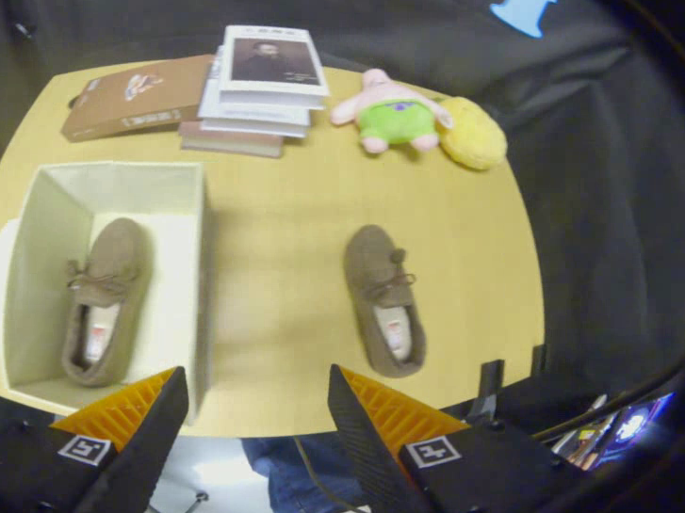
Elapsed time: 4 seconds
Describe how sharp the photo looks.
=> The photo is slightly soft and blurry, though the main objects are still easy to recognise.
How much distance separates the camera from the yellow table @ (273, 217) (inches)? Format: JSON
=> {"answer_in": 17.4}
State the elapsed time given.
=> 4 seconds
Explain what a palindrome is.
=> A palindrome is a word or phrase that reads the same forwards and backwards, such as "level".
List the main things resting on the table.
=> Shoes, an open box, books and plush toys
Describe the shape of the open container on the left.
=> It is a rectangular box with an open top and straight sides.
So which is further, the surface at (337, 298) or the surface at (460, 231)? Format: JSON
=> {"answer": "surface at (460, 231)"}
